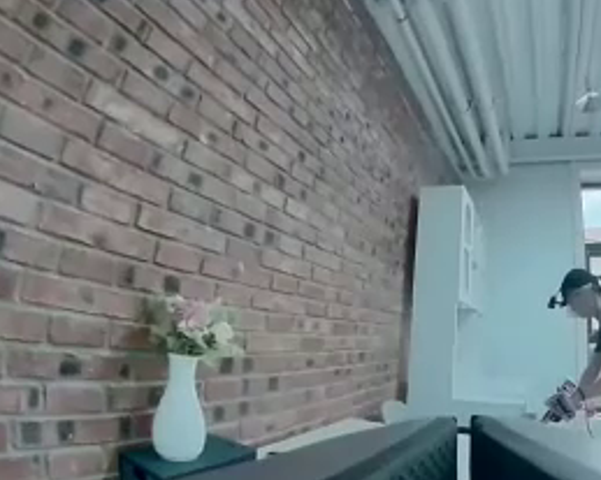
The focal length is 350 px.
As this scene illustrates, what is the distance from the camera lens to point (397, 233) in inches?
75.78

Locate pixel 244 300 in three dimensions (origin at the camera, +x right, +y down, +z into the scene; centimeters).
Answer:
(-15.7, 16.5, 103.5)

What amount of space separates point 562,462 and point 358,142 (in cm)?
160.8

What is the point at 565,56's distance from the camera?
183.2 cm

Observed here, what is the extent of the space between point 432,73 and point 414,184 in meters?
0.72

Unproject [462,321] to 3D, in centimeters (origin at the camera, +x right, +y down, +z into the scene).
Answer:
(103.1, 55.3, 210.6)

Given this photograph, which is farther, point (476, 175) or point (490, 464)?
point (476, 175)

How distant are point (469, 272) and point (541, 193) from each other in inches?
61.14

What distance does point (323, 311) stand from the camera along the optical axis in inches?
52.69

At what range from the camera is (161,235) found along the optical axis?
84.3 centimetres

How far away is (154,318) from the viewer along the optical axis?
80.6 centimetres

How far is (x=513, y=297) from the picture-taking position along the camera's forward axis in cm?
271.3

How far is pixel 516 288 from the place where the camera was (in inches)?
107.06

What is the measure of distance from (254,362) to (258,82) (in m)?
0.81

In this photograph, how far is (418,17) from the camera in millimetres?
1552

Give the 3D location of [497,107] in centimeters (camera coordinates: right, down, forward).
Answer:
(154.1, -115.0, 248.6)

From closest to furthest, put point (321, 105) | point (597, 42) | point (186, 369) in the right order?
point (186, 369) < point (321, 105) < point (597, 42)

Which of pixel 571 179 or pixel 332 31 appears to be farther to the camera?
pixel 571 179

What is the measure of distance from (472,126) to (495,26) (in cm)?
74.3

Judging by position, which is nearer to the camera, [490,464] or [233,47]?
[490,464]

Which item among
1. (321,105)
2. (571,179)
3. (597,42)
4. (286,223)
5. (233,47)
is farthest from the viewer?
(571,179)

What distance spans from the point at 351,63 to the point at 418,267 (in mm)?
1150

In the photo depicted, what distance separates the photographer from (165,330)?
0.76 meters
